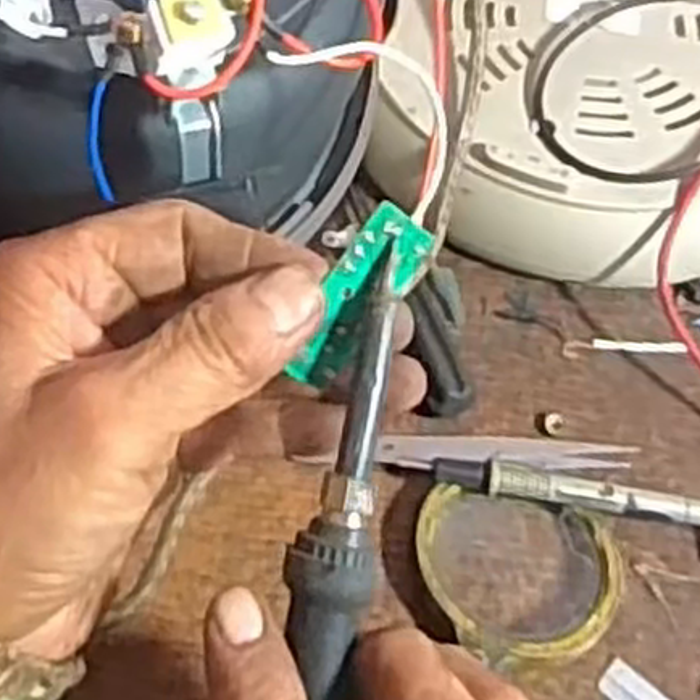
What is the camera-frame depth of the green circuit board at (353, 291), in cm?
29.6
